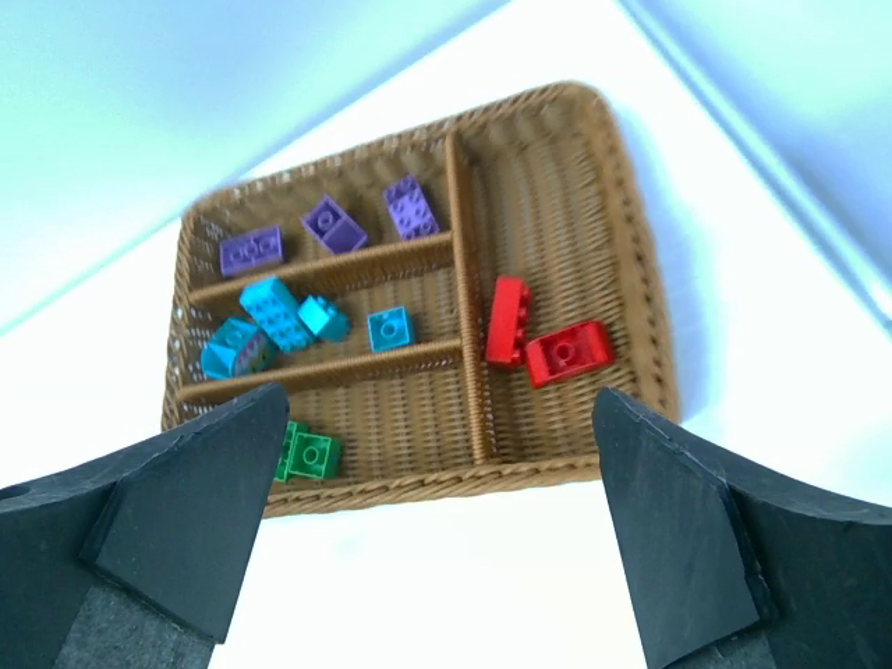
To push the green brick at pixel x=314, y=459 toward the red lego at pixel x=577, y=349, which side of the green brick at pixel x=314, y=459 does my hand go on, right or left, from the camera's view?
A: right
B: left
B
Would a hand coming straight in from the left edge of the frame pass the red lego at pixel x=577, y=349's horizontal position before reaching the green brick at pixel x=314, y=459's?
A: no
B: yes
A
